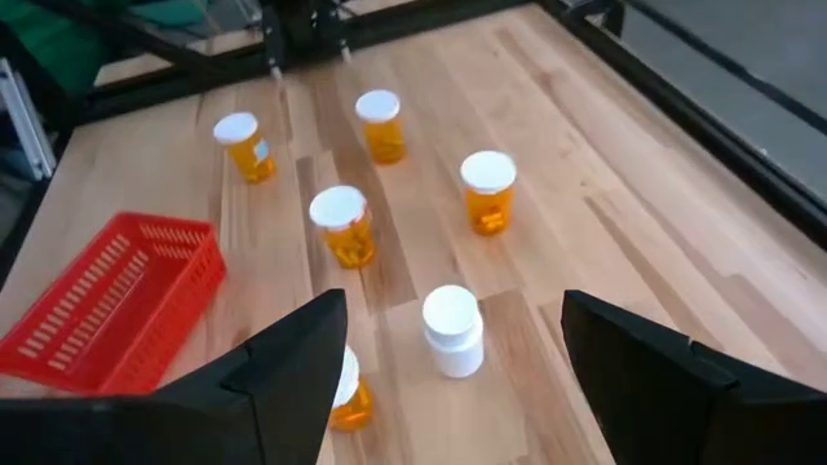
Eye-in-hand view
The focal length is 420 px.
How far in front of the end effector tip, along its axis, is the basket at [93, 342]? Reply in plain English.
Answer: The approach-axis offset between the TCP and the basket at [93, 342] is 0.210 meters.
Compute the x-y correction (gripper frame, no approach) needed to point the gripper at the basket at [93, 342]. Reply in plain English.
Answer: The alignment correction needed for the basket at [93, 342] in the gripper's own frame is 0.298 meters left and 0.162 meters down.
